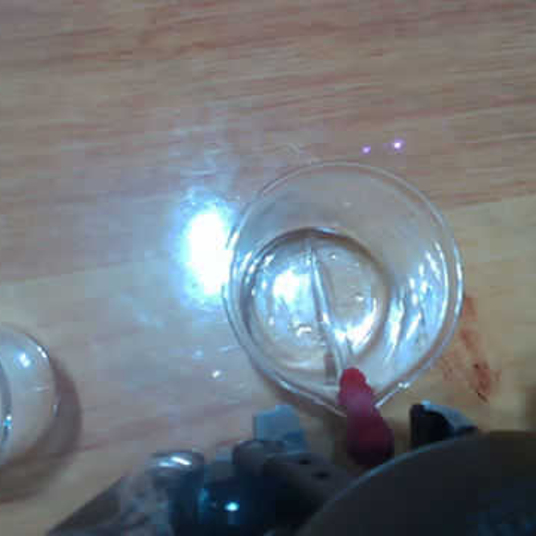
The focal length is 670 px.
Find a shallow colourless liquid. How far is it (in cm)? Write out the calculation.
Location: (282, 311)
Edges: (248, 272), (396, 338)
Size in the image = sqrt((396 - 248)^2 + (338 - 272)^2) = 162 px
Physical size ≈ 7.7 cm
Depth = focal length * physical size / size in the image = 670 * 7.7 / 162 = 31.8 cm
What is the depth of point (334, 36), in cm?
33.5
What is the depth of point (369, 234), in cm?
32.2
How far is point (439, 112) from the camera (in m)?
0.331
